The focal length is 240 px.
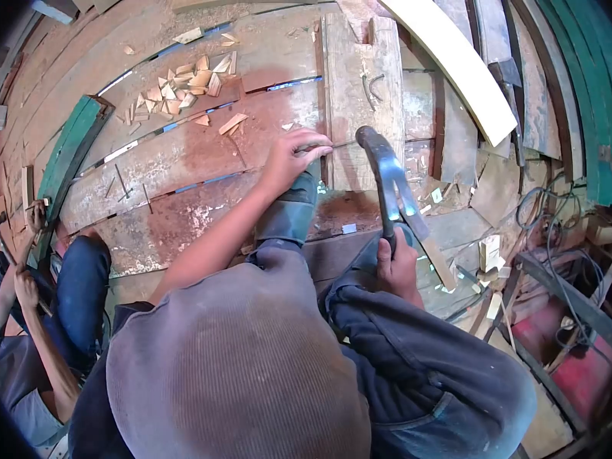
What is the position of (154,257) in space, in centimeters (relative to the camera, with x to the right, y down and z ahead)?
(-40.3, 7.5, 52.8)

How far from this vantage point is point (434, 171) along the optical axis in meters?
0.441

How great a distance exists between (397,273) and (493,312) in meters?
0.627

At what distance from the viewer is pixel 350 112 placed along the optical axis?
13.95 inches

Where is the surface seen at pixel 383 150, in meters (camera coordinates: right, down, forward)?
(0.075, -0.078, 0.211)

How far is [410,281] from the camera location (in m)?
0.346

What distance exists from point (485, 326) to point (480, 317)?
0.173 feet

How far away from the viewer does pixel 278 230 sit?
1.407 feet

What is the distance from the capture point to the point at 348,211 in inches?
19.32

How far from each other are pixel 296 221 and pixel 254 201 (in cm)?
11.6

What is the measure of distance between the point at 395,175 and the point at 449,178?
29.4cm

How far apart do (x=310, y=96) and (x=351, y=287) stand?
0.369m

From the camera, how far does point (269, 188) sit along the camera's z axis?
35.2 centimetres

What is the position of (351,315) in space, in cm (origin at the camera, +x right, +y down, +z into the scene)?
(8.3, 15.9, 40.5)

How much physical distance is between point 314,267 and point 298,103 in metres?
0.360

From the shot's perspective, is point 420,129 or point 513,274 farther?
point 513,274

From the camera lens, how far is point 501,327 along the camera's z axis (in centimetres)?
57.7

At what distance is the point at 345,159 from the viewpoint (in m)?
0.387

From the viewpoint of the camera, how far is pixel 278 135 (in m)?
0.424
